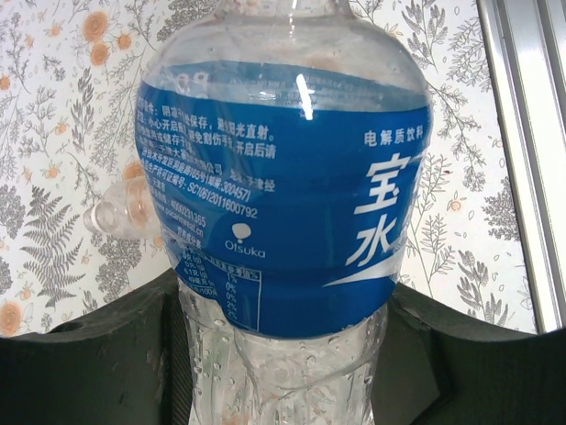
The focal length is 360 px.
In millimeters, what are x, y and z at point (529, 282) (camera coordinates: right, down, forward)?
(201, 57, 293)

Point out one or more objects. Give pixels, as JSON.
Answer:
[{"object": "clear plastic blue-label bottle", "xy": [280, 206]}]

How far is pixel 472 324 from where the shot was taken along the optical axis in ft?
0.251

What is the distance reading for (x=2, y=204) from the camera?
0.469 meters

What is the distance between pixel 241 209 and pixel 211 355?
5.6cm

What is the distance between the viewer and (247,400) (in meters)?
0.096

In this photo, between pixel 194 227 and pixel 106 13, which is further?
pixel 106 13

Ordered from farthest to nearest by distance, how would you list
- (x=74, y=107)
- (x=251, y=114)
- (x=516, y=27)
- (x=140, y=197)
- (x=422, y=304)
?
(x=74, y=107), (x=140, y=197), (x=516, y=27), (x=422, y=304), (x=251, y=114)

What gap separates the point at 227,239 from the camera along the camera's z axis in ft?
0.214

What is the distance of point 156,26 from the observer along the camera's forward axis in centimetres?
42.7

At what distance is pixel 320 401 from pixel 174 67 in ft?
0.278

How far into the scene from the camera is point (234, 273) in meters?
0.069

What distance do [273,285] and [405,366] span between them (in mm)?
38

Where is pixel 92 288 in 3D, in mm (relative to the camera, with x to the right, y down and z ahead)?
(-223, 89, 413)

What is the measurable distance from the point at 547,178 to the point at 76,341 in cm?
35.0

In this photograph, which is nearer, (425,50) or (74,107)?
(425,50)

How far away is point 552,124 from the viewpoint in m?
0.300

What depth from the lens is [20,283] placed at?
445mm
